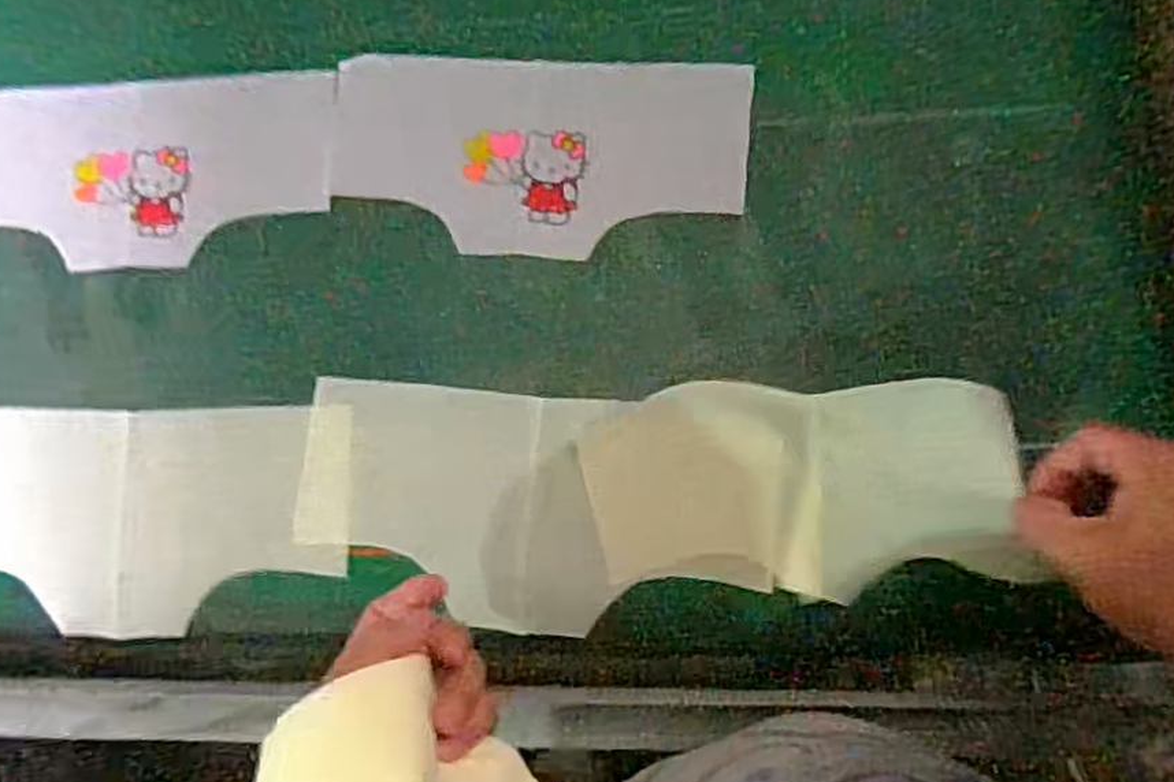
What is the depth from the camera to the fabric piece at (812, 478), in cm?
53.5
